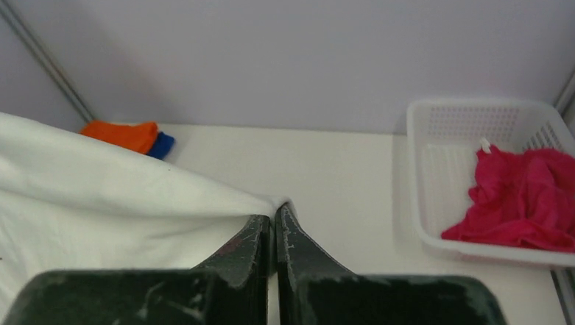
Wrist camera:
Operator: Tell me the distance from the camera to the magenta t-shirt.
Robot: 49.8 centimeters.
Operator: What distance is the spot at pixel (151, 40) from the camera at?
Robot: 74.5 centimeters.
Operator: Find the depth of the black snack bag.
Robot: No black snack bag in view.
